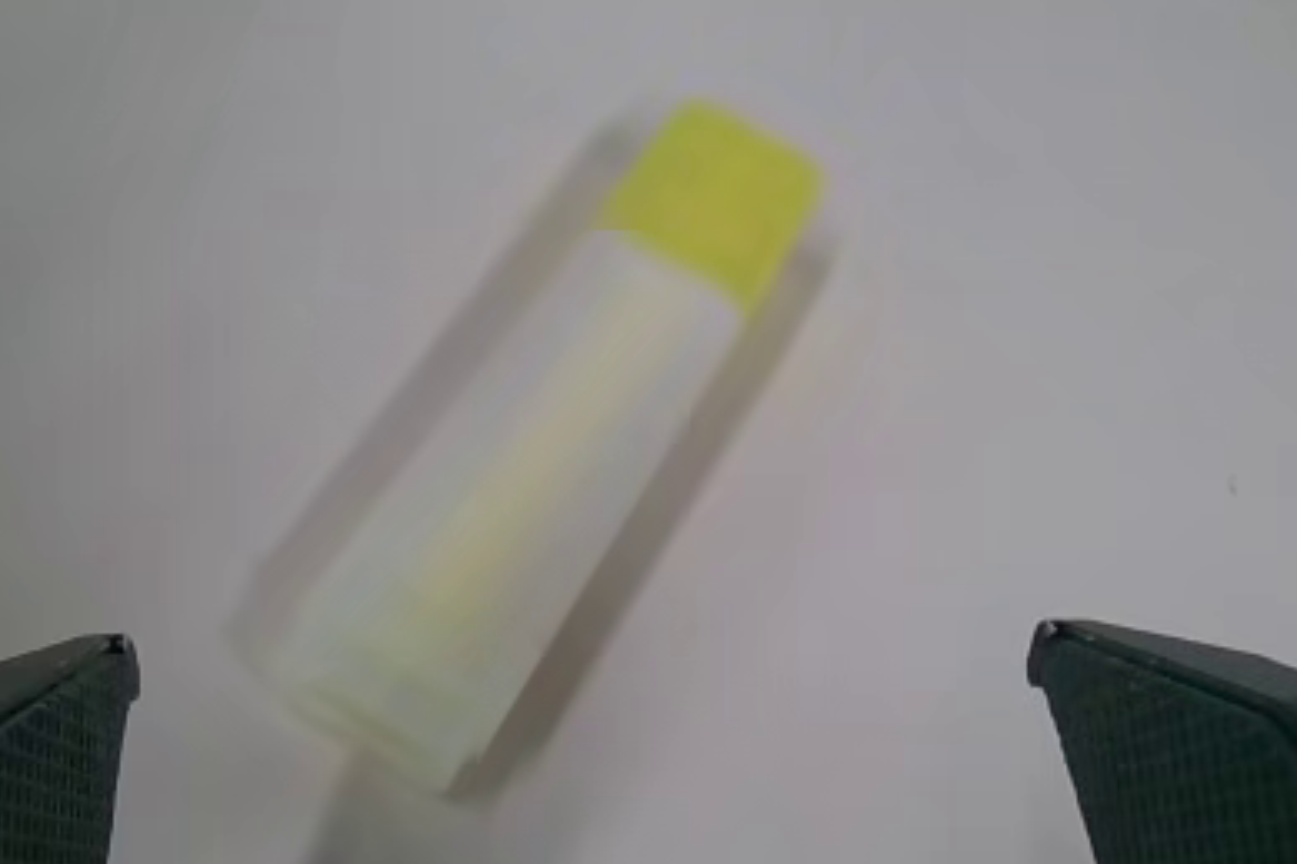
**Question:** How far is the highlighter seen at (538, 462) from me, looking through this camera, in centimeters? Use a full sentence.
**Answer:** The distance between the lens and the highlighter seen at (538, 462) is 15.3 centimeters.

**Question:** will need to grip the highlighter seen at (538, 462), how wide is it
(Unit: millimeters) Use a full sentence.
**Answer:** The estimated width of the highlighter seen at (538, 462) is 25 millimeters.

